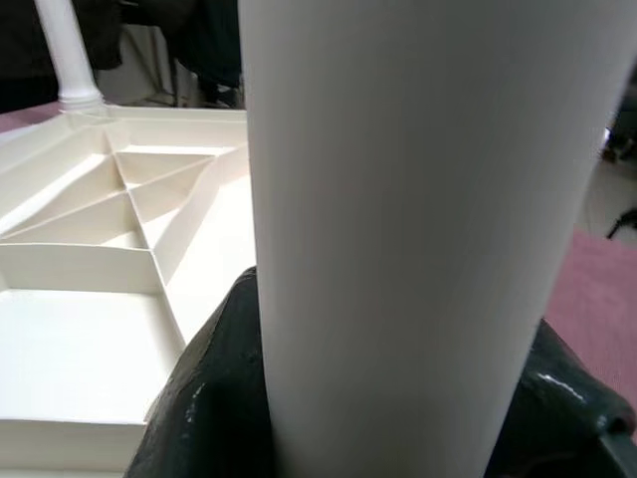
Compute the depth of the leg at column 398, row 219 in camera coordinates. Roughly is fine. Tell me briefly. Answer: About 2 inches from the camera.
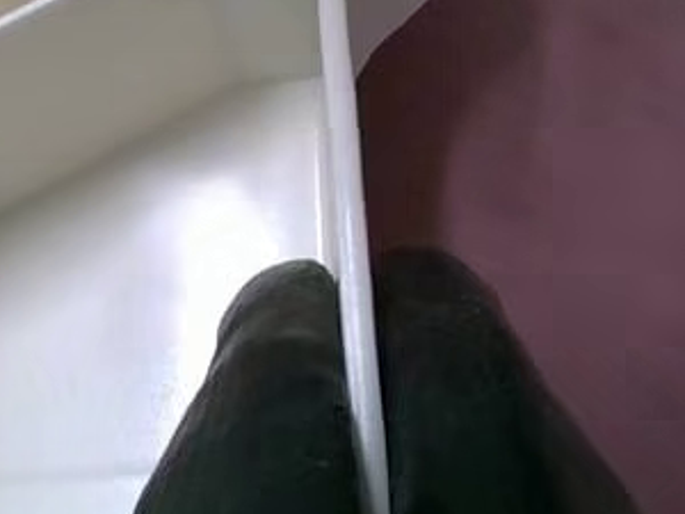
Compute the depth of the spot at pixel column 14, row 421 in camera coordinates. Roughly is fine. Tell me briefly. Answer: About 5 inches from the camera.
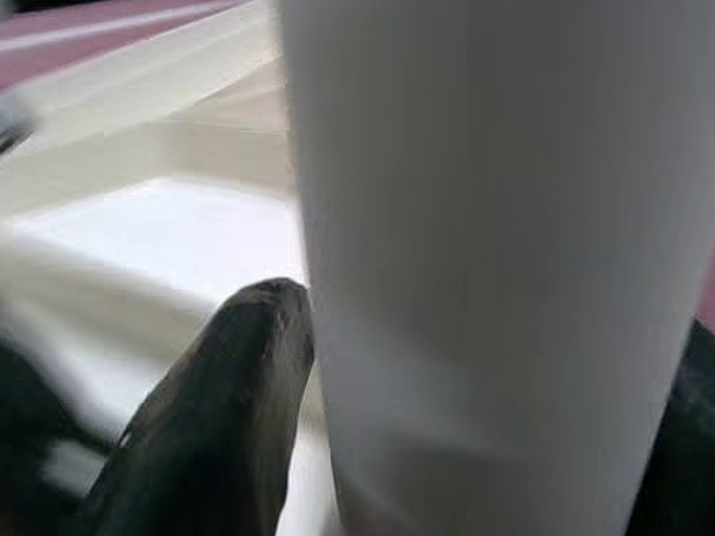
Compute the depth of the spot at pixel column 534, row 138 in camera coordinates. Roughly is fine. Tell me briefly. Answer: About 2 inches from the camera.
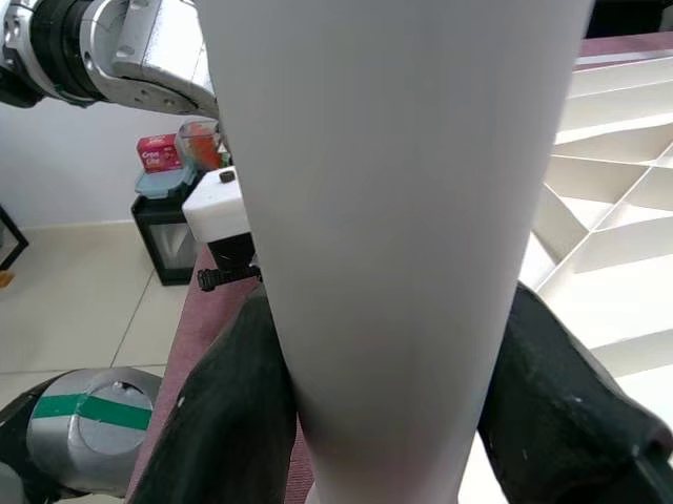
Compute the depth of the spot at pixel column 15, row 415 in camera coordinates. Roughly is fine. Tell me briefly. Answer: About 13 inches from the camera.
